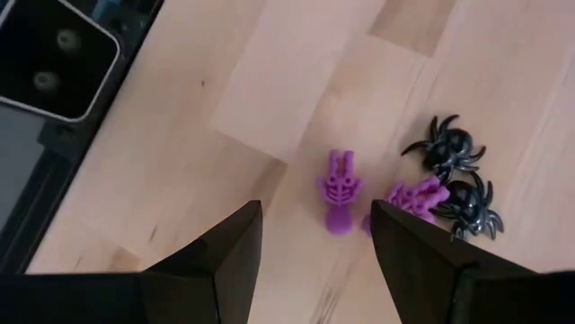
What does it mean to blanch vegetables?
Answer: Boil them briefly, then cool in ice water.
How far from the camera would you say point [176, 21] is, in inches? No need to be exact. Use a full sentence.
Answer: From where the picture was taken, point [176, 21] is about 6 in away.
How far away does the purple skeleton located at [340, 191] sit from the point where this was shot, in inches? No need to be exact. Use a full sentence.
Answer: The purple skeleton located at [340, 191] has a depth from the camera of 5 in.
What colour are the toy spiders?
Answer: The toy spiders are black.
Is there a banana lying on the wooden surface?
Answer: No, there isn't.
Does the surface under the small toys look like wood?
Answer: Yes, it looks like light wood with a visible grain.
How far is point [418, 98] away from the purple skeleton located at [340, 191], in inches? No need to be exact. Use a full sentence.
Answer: A straight line from point [418, 98] to the purple skeleton located at [340, 191] would be 2 in long.
